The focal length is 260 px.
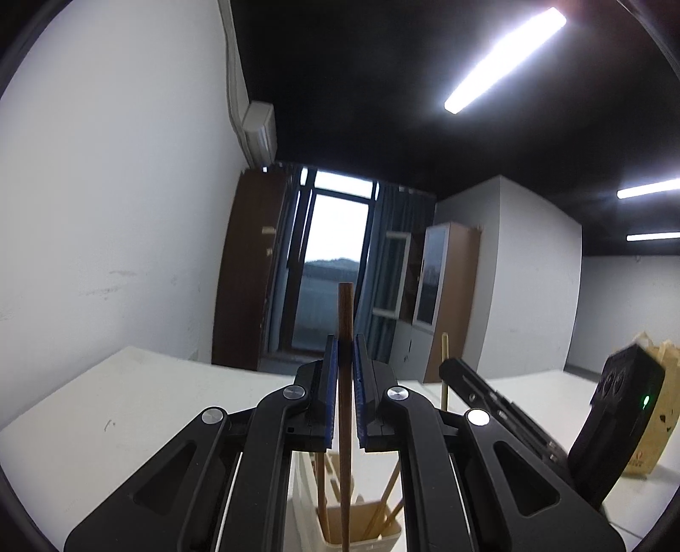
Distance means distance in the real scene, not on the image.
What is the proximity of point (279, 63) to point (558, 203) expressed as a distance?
3203mm

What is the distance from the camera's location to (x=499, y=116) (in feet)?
4.828

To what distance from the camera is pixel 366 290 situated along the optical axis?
3183mm

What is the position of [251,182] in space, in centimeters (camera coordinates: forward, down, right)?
(206.4, -87.6, -80.8)

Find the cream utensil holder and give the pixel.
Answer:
[385,537]

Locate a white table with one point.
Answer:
[106, 407]

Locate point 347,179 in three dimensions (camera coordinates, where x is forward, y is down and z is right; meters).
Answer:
(3.233, -1.350, 0.045)

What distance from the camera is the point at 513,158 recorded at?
1.910 meters

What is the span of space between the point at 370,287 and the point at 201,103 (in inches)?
104.31

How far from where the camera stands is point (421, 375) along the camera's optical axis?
7.512 ft

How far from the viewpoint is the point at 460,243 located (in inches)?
90.15

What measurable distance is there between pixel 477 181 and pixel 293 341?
2.966m

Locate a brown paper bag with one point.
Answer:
[655, 437]

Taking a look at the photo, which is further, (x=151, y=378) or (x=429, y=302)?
(x=429, y=302)

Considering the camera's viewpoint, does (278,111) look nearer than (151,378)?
No

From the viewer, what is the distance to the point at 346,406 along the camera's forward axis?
0.113 meters

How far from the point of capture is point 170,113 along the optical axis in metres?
0.731

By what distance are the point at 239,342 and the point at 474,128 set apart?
9.050 feet

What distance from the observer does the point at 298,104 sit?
1.843 m

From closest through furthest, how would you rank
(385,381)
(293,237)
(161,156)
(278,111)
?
(385,381) < (161,156) < (278,111) < (293,237)

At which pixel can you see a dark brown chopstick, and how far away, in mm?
(345,314), 121 mm
